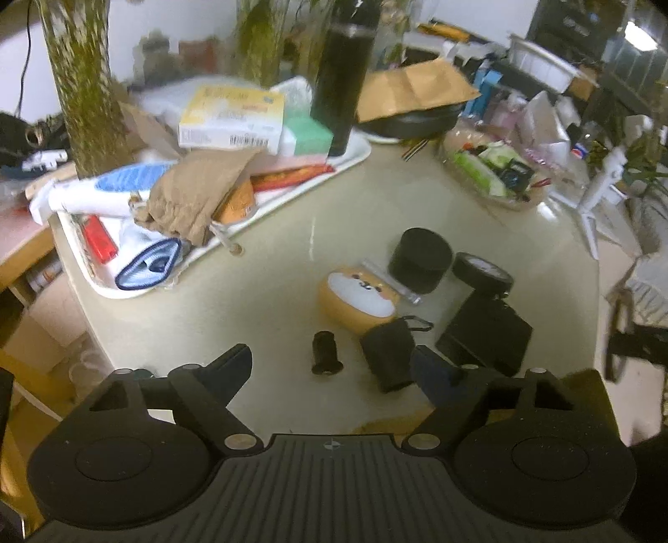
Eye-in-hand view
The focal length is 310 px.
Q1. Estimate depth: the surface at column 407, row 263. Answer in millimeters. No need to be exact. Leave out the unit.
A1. 288

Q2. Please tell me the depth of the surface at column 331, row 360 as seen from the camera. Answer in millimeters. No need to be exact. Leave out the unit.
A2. 234

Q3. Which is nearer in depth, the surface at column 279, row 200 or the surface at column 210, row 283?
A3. surface at column 210, row 283

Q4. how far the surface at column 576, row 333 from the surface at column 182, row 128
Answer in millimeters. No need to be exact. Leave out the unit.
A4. 537

